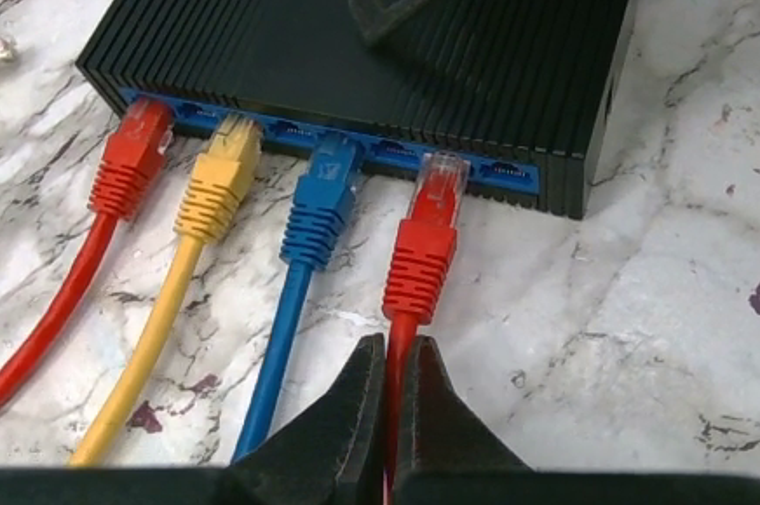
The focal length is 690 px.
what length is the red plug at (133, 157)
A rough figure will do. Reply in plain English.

I make the red plug at (133, 157) about 32 mm.

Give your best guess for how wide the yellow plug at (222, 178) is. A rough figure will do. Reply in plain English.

14 mm or so.

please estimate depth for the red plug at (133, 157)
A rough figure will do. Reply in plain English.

The depth is 178 mm.

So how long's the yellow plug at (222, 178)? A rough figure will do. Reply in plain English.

About 34 mm.

